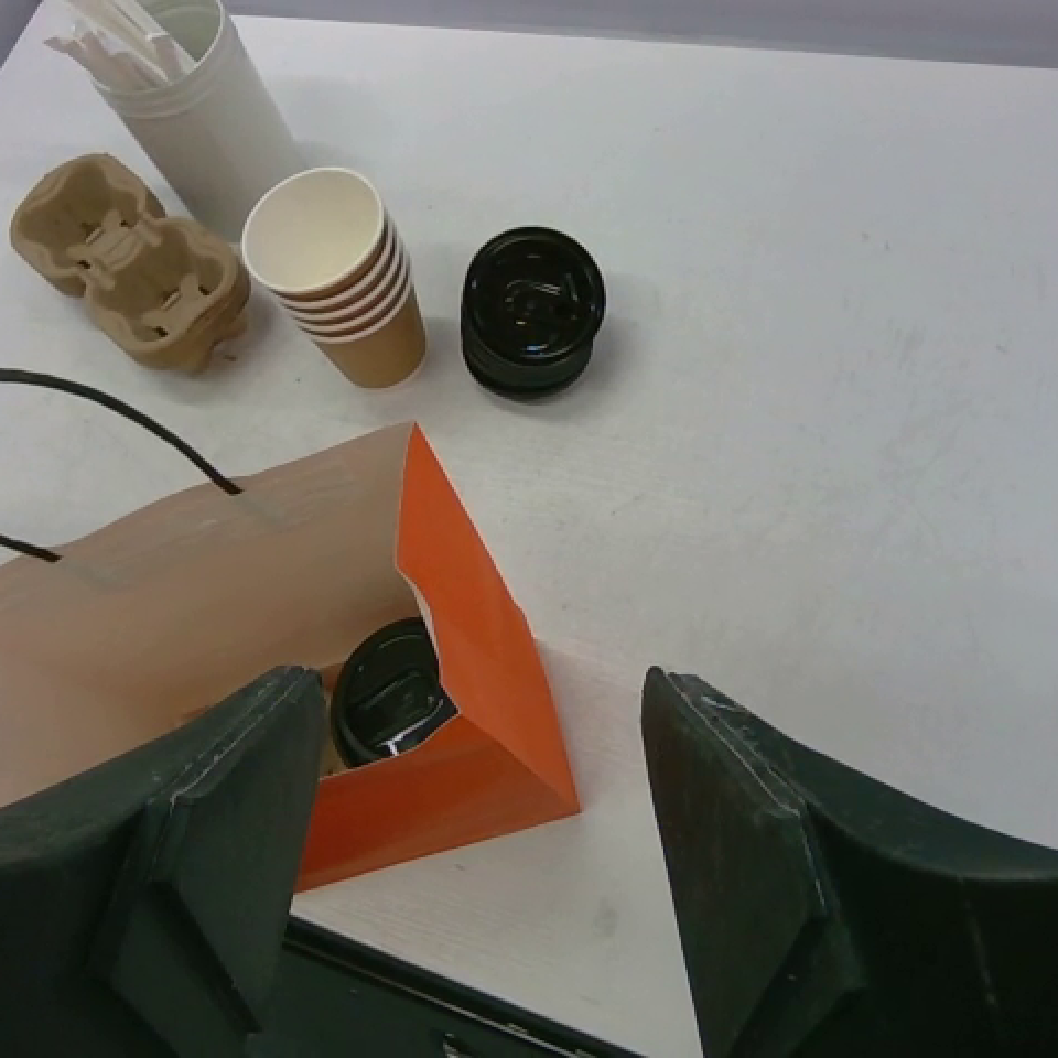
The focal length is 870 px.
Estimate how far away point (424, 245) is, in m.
0.649
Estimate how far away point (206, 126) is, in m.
0.612
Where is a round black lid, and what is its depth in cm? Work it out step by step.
Pixel: (534, 287)
Endpoints: (533, 228), (533, 395)
Size in pixels = 395 - 228 = 167 px
Physical size: about 10.2 cm
Depth = focal length * physical size / size in pixels = 870 * 10.2 / 167 = 53.1 cm
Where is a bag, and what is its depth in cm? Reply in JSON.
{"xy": [58, 662], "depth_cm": 36.4}
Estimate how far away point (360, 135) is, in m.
0.701
